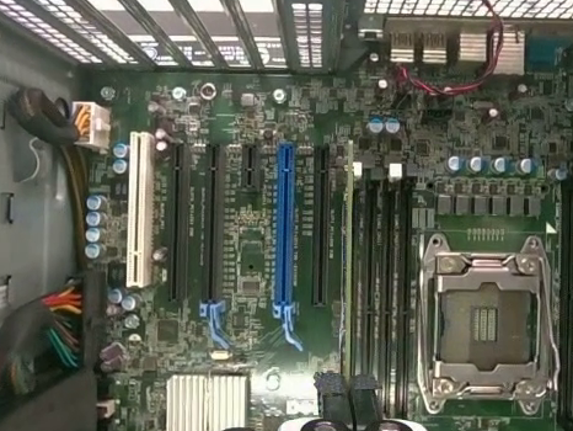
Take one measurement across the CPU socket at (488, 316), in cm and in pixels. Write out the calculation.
Physical size ~ 8.3 cm
Edge pixels: (487, 397), (489, 252)
Size in the image = sqrt((489 - 487)**2 + (397 - 252)**2) = 145 px
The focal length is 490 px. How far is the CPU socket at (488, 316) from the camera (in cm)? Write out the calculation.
Depth = focal length * physical size / size in the image = 490 * 8.3 / 145 = 28.0 cm
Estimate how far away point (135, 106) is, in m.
0.281
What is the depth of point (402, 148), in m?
0.280
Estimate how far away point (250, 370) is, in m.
0.277
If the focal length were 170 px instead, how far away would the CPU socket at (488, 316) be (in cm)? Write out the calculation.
Depth = focal length * physical size / size in the image = 170 * 8.3 / 145 = 9.7 cm
